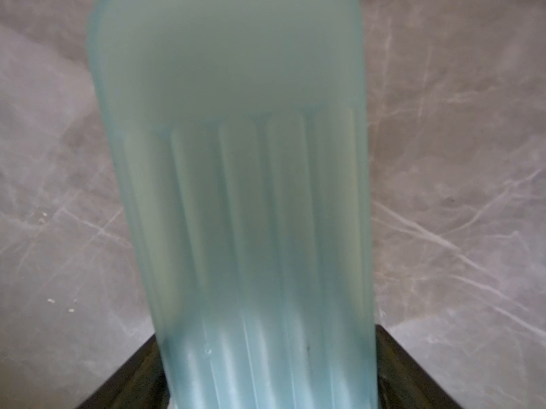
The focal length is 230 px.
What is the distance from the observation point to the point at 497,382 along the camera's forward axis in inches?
4.19

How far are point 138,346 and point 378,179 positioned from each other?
124 millimetres

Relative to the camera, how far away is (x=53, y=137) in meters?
0.085

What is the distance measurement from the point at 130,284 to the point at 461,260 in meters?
0.138

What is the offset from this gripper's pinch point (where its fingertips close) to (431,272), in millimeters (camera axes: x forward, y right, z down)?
(2, 67, -25)

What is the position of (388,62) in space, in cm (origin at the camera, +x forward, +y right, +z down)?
(8.2, 4.1, -4.6)

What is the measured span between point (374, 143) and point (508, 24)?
0.182 ft

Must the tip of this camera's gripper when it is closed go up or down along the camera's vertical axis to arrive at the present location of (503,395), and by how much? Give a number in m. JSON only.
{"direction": "down", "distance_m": 0.031}

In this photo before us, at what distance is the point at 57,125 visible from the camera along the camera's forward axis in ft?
0.277

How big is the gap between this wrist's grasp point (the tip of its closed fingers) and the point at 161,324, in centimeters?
4.3

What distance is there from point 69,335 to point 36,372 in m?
0.027

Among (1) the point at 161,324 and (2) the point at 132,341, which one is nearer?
(1) the point at 161,324

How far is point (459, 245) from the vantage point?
9.4cm

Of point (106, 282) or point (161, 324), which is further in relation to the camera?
point (106, 282)

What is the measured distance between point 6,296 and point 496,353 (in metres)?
0.216

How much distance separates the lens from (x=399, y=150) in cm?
8.8

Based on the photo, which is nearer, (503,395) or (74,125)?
(74,125)

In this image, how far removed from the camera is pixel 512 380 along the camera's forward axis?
0.349 feet

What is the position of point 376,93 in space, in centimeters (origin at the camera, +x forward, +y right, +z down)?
(8.4, 3.7, -3.7)

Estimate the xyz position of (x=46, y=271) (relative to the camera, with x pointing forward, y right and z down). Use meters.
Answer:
(0.095, -0.096, 0.027)

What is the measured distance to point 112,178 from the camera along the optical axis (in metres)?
0.088

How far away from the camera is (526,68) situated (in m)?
0.082

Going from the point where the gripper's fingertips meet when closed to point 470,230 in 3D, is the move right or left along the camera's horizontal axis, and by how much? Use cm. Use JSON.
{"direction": "right", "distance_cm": 8.0}

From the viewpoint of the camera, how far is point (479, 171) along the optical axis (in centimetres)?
8.9

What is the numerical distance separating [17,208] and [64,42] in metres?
0.063
